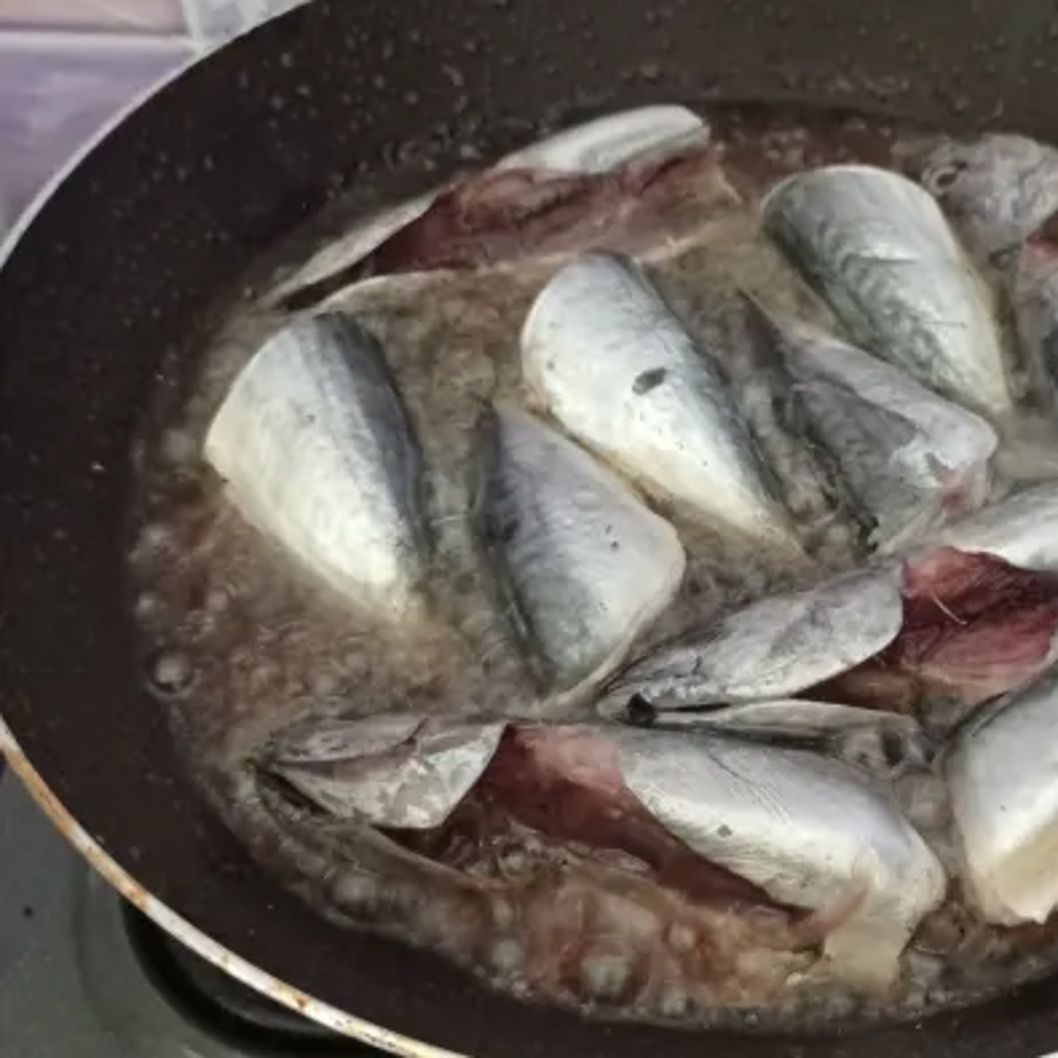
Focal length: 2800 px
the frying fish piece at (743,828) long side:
0.08m
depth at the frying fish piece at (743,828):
0.49m
